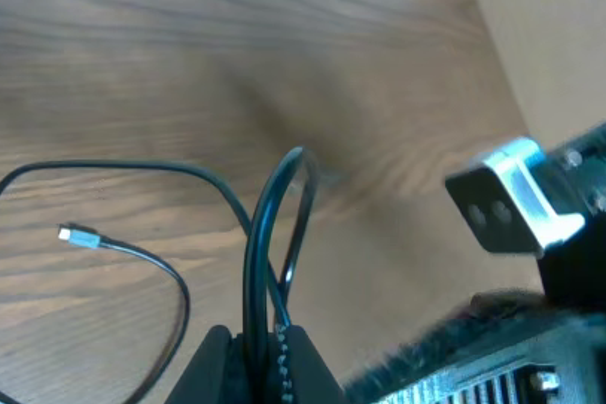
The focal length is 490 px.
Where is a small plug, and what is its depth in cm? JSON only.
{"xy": [78, 234], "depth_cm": 34.6}
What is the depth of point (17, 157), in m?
0.34
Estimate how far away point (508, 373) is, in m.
0.16
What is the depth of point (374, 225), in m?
0.53
